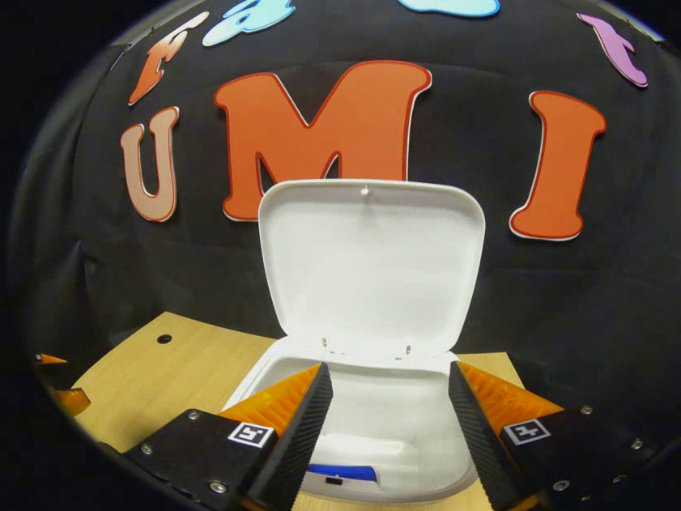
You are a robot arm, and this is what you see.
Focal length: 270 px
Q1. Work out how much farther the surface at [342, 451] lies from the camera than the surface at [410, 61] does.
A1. 5.4 cm

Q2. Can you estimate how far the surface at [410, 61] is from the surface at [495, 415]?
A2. 42.4 cm

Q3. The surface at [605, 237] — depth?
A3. 29.1 cm

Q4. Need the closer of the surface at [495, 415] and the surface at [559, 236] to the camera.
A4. the surface at [495, 415]

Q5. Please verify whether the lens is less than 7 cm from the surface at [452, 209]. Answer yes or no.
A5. no

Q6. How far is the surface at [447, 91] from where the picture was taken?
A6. 26.8 cm

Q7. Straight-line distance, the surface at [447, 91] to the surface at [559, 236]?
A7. 32.7 cm

